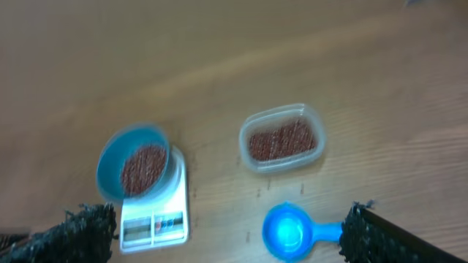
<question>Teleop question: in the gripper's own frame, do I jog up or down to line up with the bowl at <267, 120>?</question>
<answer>Down.</answer>
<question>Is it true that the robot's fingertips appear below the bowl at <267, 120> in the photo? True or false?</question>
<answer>True.</answer>
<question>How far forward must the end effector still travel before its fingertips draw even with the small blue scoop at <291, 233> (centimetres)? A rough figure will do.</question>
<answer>24 cm.</answer>
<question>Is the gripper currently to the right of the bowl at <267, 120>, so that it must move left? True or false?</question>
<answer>False.</answer>
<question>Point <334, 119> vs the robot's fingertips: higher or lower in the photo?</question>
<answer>Higher.</answer>
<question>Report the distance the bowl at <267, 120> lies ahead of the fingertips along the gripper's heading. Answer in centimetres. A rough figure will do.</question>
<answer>40 cm.</answer>
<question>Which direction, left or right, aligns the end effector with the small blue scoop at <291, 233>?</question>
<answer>Right.</answer>
